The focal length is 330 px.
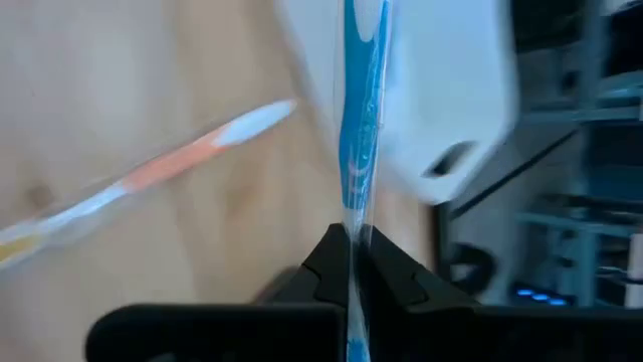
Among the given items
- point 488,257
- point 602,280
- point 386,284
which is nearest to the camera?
point 386,284

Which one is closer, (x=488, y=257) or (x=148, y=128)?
(x=148, y=128)

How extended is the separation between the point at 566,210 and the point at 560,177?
509 mm

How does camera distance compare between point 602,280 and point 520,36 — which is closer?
point 520,36

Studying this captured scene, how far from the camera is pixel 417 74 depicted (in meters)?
0.299

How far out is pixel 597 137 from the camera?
3177mm

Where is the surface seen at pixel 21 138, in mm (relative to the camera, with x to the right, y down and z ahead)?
(-125, -19, 136)

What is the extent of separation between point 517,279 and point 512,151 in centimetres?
129.4

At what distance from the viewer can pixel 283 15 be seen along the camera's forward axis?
0.684 ft

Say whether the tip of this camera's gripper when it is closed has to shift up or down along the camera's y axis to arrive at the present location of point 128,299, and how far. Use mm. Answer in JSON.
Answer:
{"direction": "down", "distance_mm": 42}

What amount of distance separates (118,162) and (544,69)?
310.3 cm

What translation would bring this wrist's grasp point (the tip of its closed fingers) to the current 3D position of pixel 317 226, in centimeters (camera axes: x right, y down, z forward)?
(-1.2, 1.6, 14.2)

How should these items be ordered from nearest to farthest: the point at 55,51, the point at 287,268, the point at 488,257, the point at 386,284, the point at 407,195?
1. the point at 386,284
2. the point at 55,51
3. the point at 287,268
4. the point at 407,195
5. the point at 488,257

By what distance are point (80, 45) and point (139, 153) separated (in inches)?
2.09

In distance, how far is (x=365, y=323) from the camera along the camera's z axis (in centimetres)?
8.9

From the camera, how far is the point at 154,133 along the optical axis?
169mm

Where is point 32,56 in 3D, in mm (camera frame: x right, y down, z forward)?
(-121, -53, 136)

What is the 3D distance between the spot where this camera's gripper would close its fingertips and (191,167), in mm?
113

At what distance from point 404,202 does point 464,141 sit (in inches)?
3.43

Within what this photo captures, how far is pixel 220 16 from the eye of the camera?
0.186 meters

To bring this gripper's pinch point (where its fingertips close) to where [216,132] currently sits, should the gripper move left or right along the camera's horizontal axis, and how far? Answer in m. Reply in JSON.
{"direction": "left", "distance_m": 0.071}

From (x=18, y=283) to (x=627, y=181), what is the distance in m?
4.065

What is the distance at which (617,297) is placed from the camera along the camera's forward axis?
2.737 metres

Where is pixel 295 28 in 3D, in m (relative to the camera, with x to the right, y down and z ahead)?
(-0.016, -0.102, 0.215)

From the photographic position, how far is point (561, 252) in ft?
10.020

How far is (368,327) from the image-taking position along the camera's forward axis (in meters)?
0.085

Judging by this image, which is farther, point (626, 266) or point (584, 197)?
point (584, 197)
